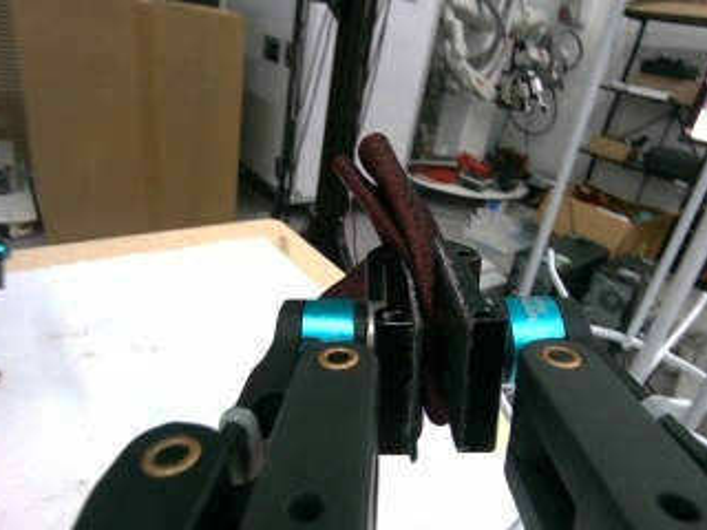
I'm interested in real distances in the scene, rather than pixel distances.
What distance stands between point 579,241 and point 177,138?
1600 mm

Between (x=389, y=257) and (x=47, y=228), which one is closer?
(x=389, y=257)

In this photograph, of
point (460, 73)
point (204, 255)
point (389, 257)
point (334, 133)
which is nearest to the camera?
point (389, 257)

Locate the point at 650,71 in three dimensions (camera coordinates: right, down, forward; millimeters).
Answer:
(1671, -1088, 2623)

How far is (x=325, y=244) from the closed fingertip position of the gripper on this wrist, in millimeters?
1514

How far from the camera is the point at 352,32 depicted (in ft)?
4.262

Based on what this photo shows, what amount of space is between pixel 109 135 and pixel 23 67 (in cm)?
32.2

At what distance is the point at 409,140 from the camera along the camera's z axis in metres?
2.625

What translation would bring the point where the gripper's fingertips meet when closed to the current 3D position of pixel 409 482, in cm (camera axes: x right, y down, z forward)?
(3.2, 16.3, 26.0)

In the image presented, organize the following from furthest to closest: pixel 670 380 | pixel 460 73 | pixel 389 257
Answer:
pixel 460 73 → pixel 670 380 → pixel 389 257

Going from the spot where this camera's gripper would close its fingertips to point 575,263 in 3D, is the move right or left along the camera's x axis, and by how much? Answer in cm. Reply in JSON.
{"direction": "right", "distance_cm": 71.8}

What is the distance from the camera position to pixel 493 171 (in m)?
3.109

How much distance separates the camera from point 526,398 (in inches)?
2.68

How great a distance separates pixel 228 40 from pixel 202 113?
0.303 m

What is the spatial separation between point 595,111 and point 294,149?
2.489 m

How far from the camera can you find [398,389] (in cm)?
8.5

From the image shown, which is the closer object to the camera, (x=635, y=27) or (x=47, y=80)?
(x=47, y=80)

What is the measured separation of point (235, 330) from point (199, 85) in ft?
5.459

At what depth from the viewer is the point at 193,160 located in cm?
200.6

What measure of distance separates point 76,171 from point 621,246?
2.347 metres

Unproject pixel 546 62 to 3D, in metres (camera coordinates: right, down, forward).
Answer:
(1.174, -1.228, 2.859)

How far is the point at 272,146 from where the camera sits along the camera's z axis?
2.404 m

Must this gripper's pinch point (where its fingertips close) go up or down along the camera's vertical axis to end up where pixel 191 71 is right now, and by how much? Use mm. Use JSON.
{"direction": "up", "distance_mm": 754}

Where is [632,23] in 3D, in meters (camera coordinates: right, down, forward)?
(1.630, -1.412, 2.722)

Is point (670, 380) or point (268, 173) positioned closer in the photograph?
point (670, 380)

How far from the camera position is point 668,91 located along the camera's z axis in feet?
8.367

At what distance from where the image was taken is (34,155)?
173.1cm
